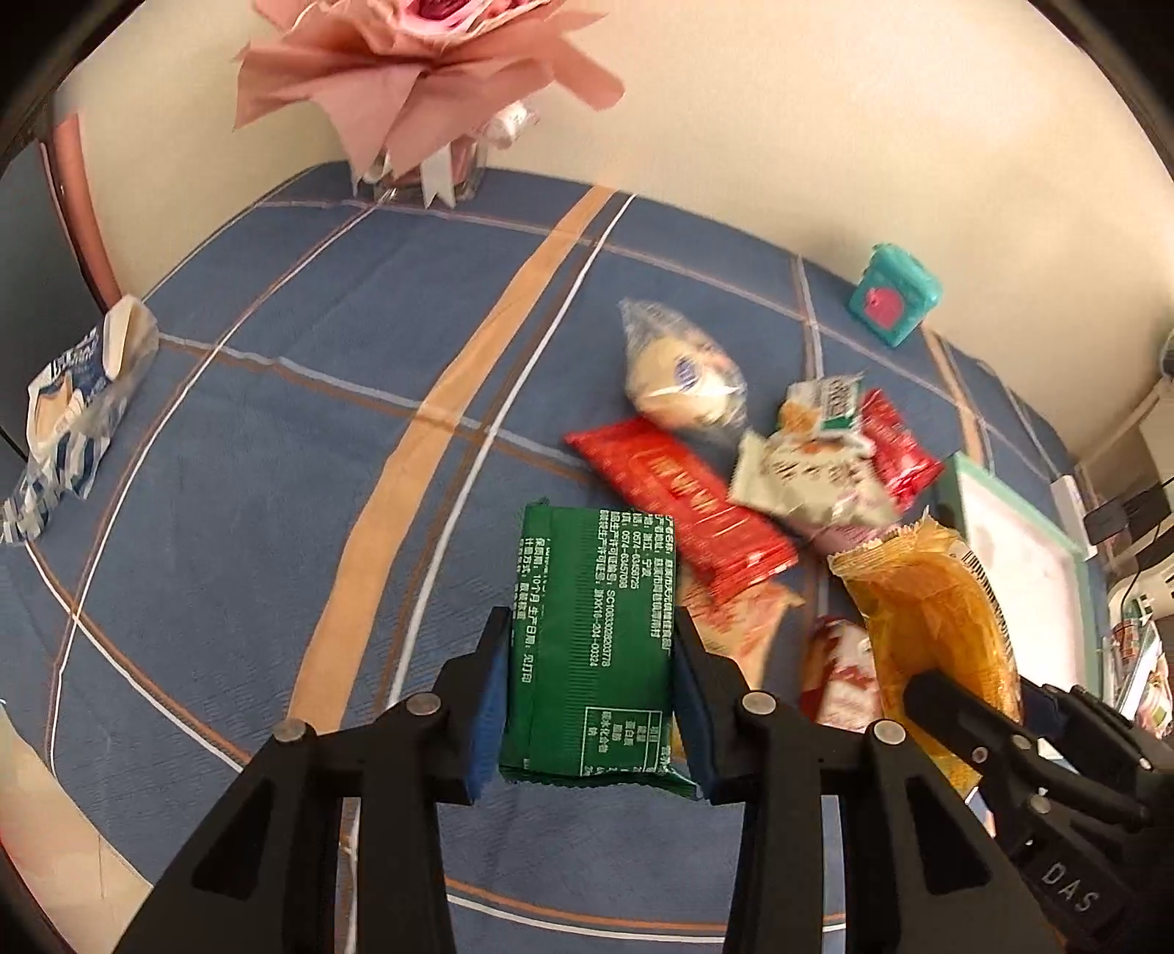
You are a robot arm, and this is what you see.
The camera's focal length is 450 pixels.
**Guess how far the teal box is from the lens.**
Depth: 32.5 centimeters.

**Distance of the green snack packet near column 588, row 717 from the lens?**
Depth: 9.6 centimeters.

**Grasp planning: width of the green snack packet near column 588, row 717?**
roughly 3.8 centimeters

